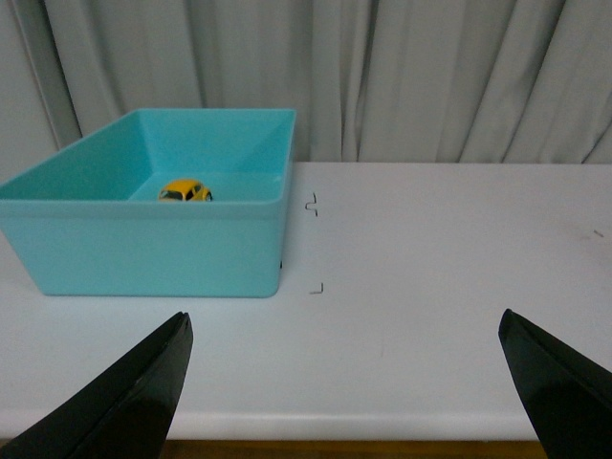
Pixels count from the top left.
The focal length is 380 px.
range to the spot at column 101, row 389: 0.07 m.
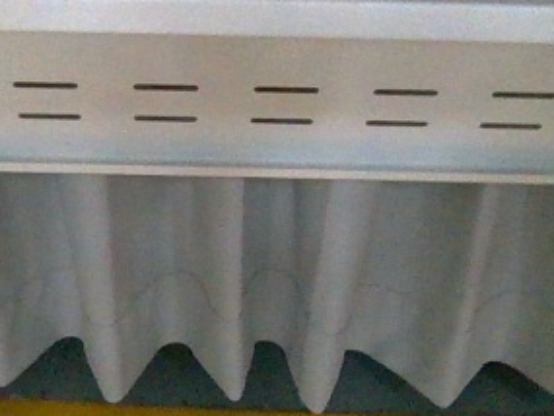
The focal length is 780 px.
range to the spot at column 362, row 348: 0.85 m.
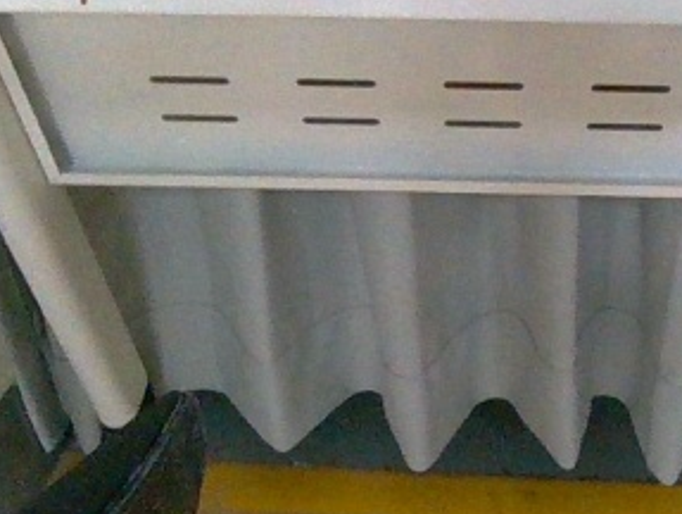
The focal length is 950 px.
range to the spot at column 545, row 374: 0.74 m.
